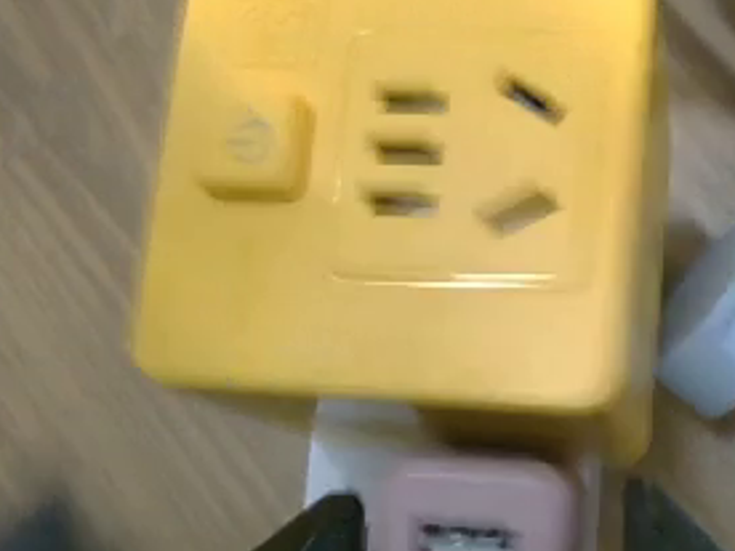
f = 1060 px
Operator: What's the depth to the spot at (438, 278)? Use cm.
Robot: 11.9
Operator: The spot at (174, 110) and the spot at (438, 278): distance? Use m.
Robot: 0.040
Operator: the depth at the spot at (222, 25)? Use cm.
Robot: 13.5
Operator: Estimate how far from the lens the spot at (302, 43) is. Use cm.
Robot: 13.0
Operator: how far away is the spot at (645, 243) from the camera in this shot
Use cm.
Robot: 12.8
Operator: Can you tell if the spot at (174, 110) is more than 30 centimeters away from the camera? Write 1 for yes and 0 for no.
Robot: 0
